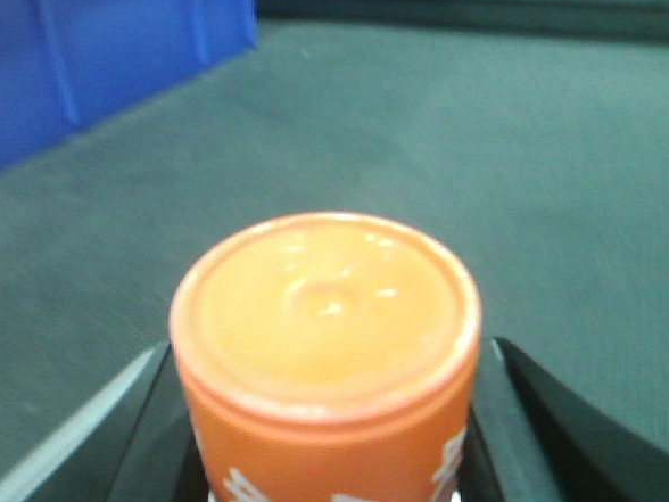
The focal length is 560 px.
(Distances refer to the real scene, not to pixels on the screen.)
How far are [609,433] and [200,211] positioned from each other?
0.33 m

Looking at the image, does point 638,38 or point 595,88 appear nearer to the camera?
point 595,88

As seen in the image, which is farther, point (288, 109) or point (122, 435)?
point (288, 109)

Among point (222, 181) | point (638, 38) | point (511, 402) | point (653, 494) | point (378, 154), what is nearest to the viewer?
point (653, 494)

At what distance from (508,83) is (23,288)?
47.6 cm

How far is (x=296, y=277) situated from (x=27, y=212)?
1.190ft

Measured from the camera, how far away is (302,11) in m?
0.83

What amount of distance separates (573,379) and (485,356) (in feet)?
0.57

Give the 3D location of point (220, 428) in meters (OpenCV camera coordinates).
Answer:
(-0.014, 0.021, 0.069)

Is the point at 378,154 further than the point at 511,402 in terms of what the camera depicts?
Yes

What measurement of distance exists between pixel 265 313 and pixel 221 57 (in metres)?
0.63

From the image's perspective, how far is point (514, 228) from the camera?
1.138 feet

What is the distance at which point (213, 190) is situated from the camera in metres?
0.40

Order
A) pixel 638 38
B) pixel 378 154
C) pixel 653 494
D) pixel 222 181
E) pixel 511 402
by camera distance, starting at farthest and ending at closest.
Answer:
pixel 638 38, pixel 378 154, pixel 222 181, pixel 511 402, pixel 653 494

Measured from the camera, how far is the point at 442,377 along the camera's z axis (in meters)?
0.07

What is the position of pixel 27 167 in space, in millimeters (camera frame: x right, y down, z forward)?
(-241, -66, 441)

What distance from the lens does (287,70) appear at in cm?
64.8

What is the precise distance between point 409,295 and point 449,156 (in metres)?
0.37

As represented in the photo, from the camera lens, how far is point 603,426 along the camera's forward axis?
77 mm

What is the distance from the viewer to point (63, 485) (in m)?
0.07

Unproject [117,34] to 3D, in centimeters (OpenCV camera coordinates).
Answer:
(-19.5, -19.5, 49.9)

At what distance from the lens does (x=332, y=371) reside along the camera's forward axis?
0.07 metres

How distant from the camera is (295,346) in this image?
72mm
